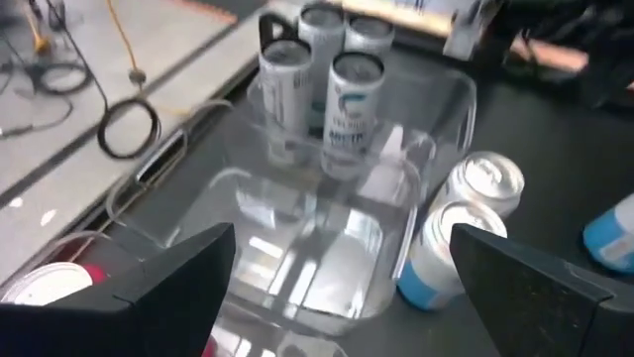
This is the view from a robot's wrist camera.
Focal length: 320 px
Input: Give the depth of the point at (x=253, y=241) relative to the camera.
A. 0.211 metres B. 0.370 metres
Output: B
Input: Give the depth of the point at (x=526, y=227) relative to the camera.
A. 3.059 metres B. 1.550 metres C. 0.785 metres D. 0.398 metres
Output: D
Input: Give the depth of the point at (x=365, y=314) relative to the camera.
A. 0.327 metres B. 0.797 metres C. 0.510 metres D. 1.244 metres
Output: A
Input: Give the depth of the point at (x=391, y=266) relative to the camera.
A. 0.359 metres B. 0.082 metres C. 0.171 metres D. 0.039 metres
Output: A
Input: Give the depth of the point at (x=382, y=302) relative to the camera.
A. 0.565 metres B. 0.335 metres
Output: B
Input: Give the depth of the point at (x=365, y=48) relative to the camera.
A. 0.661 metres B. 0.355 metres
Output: B
